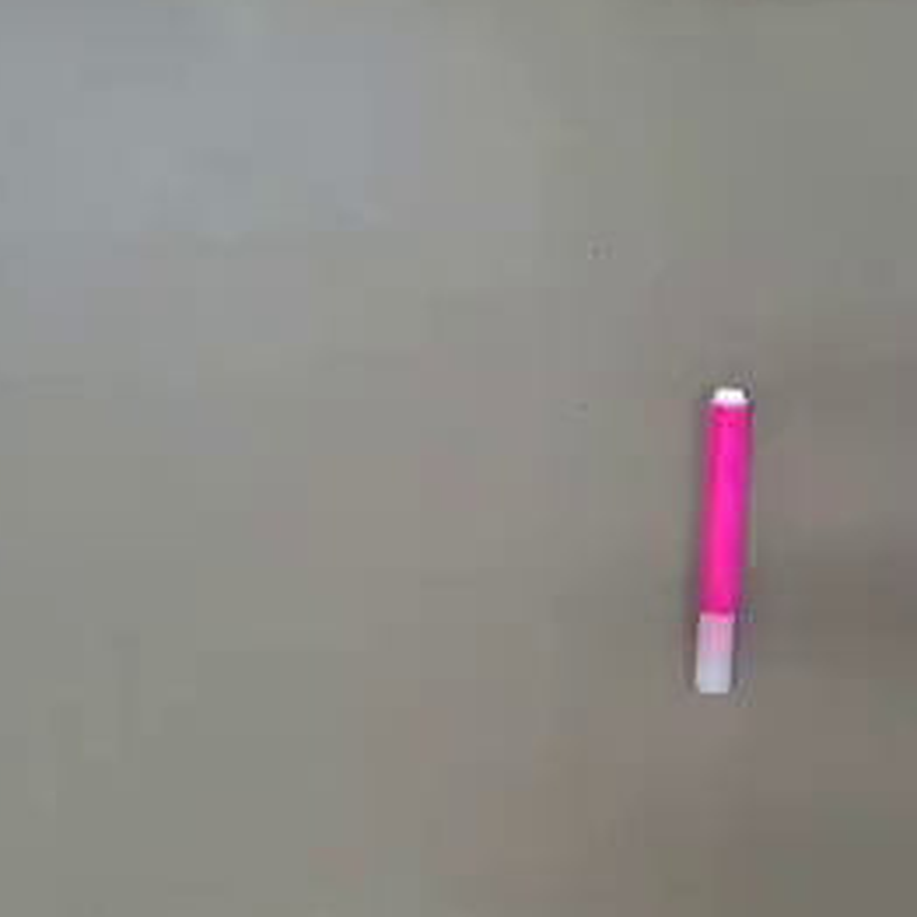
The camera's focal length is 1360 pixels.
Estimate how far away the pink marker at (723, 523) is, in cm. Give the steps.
Real span ≈ 13.2 cm
Opposite edges: (716, 692), (730, 391)
Apparent span = √((730 − 716)² + (692 − 391)²) = 301 px
Depth = focal length × real span ÷ apparent span = 1360 × 13.2 ÷ 301 = 59.6 cm
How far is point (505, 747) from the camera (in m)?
0.612
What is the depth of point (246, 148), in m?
0.558
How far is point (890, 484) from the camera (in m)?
0.587
